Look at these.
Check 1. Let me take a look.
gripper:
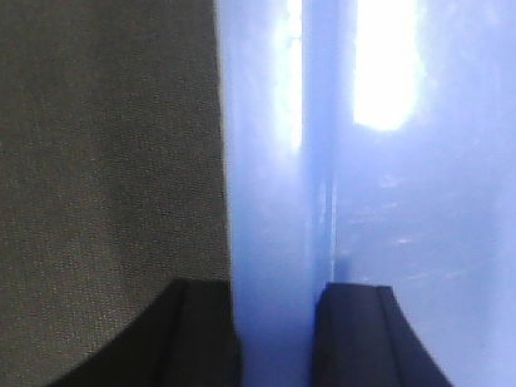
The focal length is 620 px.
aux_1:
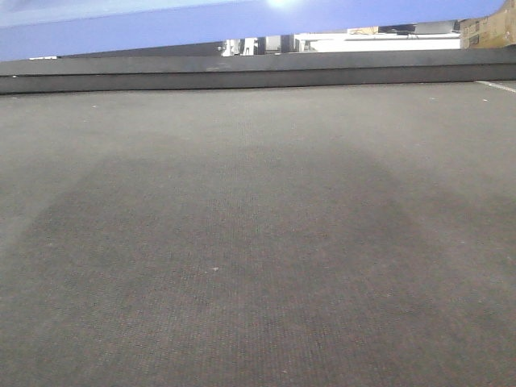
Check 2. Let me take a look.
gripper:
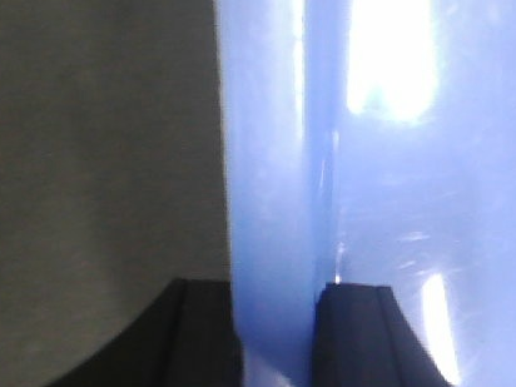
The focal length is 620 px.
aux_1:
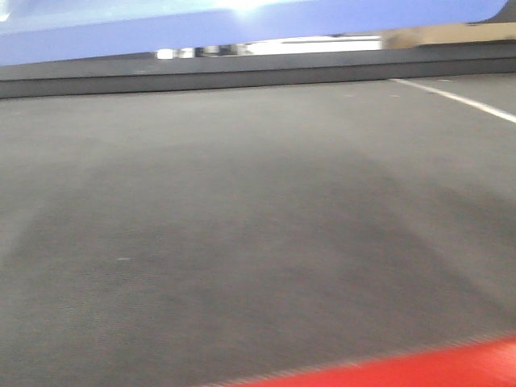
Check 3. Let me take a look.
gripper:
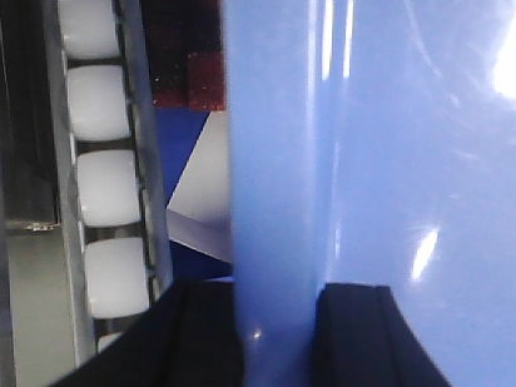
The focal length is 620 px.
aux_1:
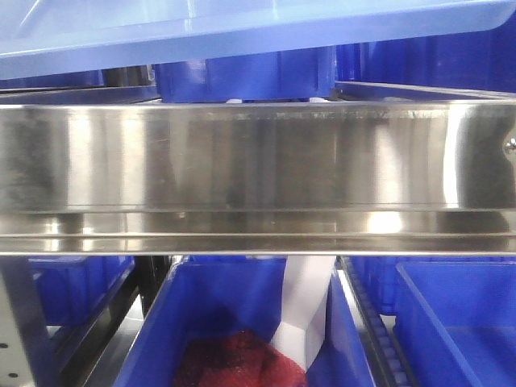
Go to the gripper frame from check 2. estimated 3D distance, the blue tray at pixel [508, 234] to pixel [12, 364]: 259 mm
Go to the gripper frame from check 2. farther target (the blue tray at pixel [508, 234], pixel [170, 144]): pixel [170, 144]
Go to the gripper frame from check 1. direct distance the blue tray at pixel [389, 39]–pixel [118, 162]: 182 mm
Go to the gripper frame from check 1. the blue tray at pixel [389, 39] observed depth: 138 mm
